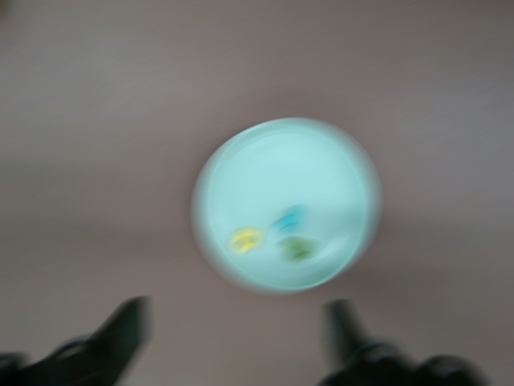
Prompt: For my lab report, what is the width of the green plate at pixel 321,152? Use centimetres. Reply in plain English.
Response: I'd put it at 19.9 centimeters.

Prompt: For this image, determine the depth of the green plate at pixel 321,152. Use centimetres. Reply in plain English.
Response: Its depth is about 35.8 centimeters.

